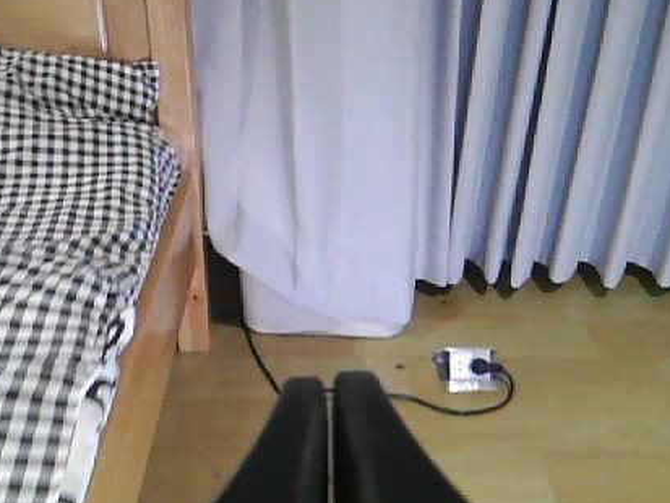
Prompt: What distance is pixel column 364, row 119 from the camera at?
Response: 1.43 metres.

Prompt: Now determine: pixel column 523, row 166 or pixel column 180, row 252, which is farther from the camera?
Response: Pixel column 523, row 166.

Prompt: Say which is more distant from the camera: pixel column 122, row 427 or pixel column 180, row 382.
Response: Pixel column 180, row 382.

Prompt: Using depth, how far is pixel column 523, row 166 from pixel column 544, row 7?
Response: 0.33 metres.

